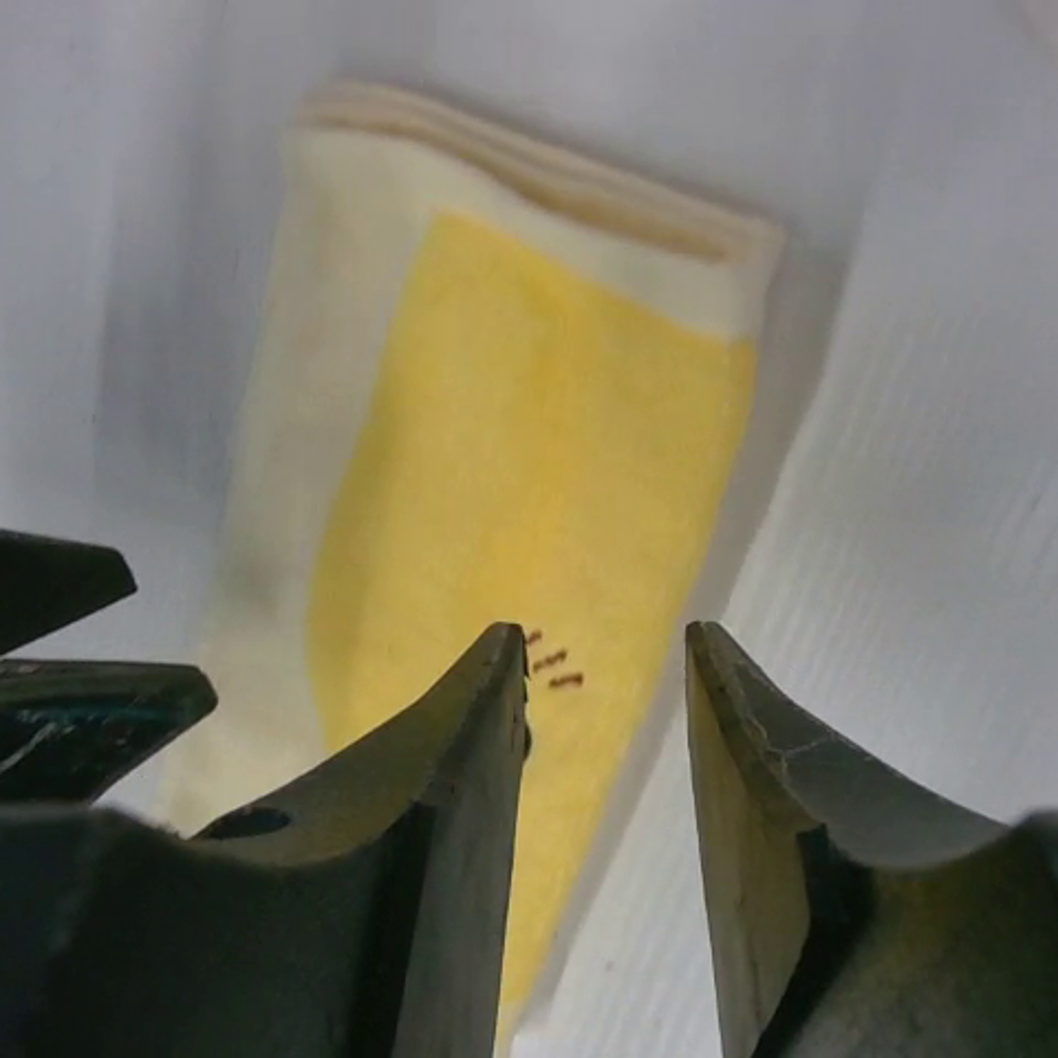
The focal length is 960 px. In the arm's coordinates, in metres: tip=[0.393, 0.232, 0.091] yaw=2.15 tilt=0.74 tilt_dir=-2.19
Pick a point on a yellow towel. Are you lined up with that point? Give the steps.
Yellow towel: pixel (503, 384)
Spot straight below the gripper: (699, 550)
Gap right in the image ≈ -0.045 m
Gap up in the image ≈ 0.035 m
Image right, in the arm's axes = (cos(yaw), sin(yaw)) = (cos(2.15), sin(2.15)) = (-0.547, 0.837)
Image up, in the arm's axes = (-sin(yaw), cos(yaw)) = (-0.837, -0.547)
Move = gap right * image right + gap up * image up = -0.045 * (-0.547, 0.837) + 0.035 * (-0.837, -0.547) = (-0.005, -0.057) m
Goal = tip + move = (0.393, 0.232) + (-0.005, -0.057) = (0.388, 0.175) m
Length of the move = sqrt((-0.005)^2 + (-0.057)^2) = 0.057 m
Lined up (within 0.02 m)? 0.057 >= 0.02, so no
